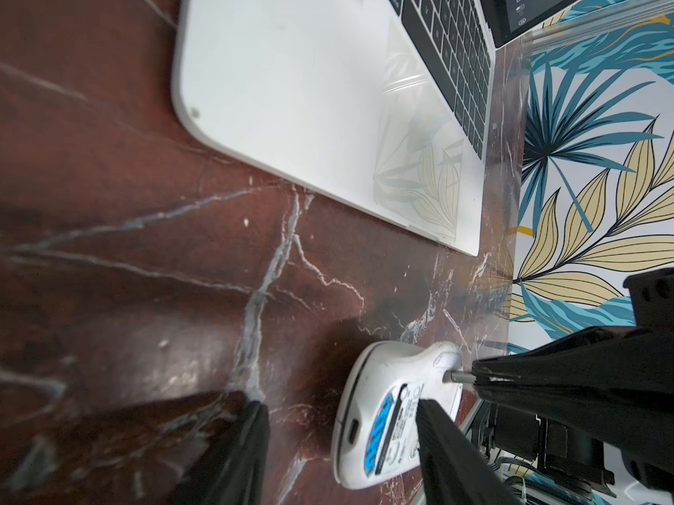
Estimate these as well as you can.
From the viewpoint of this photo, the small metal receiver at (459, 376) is 15.3 cm away.
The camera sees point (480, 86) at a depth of 27.5 cm.
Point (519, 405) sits 13.5 cm from the camera.
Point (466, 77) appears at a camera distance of 23.5 cm.
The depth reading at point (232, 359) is 9.0 cm.
